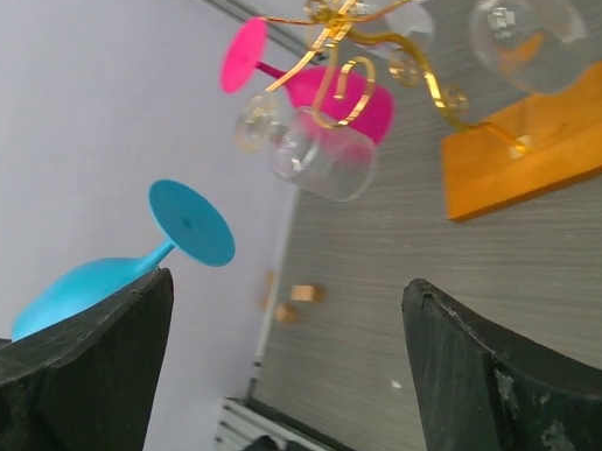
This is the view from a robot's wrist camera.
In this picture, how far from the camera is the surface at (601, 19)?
The surface at (601, 19) sits about 571 mm away.
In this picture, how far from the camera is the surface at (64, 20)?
The surface at (64, 20) sits about 792 mm away.
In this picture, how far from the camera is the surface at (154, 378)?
The surface at (154, 378) sits about 132 mm away.
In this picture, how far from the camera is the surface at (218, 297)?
The surface at (218, 297) sits about 953 mm away.
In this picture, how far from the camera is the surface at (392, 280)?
The surface at (392, 280) sits about 712 mm away.
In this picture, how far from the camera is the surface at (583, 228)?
The surface at (583, 228) sits about 522 mm away.
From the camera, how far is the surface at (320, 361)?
782 mm, roughly.
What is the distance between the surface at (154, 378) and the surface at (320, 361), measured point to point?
Approximately 676 mm.
